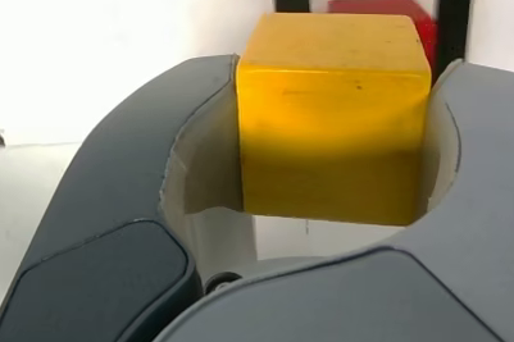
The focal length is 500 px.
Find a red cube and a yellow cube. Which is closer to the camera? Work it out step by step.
Red cube: at (376, 5), depth ≈ 23.7 cm
Yellow cube: at (333, 115), depth ≈ 10.4 cm
Depths: 10.4 < 23.7
Answer: yellow cube
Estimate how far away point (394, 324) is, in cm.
5.5
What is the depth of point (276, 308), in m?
0.058
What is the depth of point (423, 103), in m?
0.100
